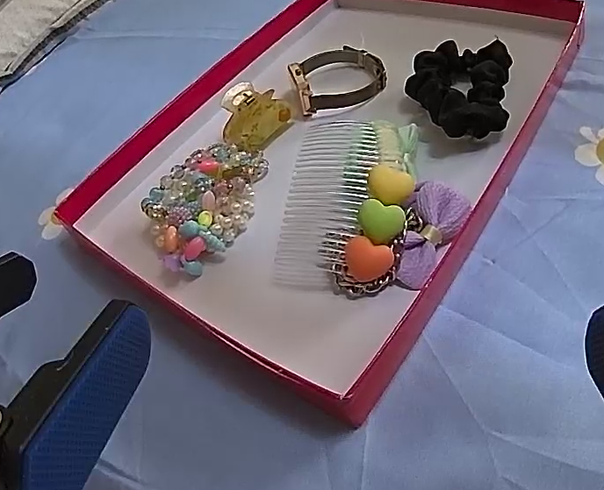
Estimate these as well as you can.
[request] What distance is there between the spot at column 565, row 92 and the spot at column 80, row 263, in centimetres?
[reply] Approximately 30 centimetres.
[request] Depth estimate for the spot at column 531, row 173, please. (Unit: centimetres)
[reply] Approximately 25 centimetres.
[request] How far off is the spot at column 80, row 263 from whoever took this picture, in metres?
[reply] Approximately 0.30 metres.
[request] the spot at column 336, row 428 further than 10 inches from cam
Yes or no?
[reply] No.
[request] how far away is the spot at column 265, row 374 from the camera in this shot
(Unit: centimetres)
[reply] Approximately 22 centimetres.
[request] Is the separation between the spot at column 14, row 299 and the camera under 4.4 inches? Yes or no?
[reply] No.
